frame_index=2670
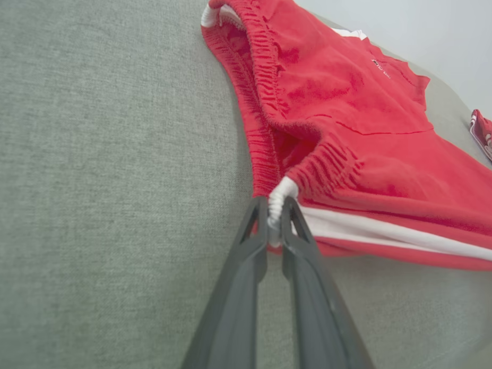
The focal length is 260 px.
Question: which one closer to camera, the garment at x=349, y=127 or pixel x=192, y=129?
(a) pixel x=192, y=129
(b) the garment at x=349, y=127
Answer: a

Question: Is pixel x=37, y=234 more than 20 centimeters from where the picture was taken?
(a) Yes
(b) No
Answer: b

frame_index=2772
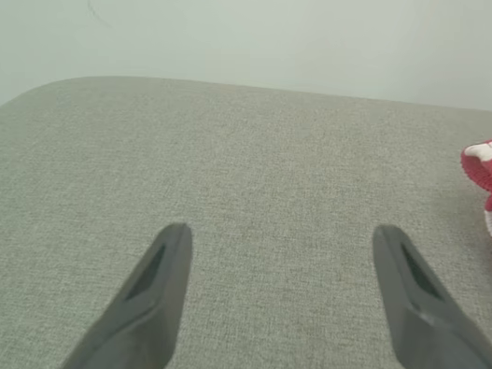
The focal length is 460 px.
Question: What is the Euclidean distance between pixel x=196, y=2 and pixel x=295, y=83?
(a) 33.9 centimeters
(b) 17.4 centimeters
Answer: b

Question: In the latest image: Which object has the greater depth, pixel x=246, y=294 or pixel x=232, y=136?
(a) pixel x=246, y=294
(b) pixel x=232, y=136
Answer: b

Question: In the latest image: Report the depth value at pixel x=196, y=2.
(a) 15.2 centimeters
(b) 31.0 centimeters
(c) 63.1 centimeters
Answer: c

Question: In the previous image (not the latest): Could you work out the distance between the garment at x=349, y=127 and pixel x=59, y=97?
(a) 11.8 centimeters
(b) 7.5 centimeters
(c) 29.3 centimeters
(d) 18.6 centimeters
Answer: d

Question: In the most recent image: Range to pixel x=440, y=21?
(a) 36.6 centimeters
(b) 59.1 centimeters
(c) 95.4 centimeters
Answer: b

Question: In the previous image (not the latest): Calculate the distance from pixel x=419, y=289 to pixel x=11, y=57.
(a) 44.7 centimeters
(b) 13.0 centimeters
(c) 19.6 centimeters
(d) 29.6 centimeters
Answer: d

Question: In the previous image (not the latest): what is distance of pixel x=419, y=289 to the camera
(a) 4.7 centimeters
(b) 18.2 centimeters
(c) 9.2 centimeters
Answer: b

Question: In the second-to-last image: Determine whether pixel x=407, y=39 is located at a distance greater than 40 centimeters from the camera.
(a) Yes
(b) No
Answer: a

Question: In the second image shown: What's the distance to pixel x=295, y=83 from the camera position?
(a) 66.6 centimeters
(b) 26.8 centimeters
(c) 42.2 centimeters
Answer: a

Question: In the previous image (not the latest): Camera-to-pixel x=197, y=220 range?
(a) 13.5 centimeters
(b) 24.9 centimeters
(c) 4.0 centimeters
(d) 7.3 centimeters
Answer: a

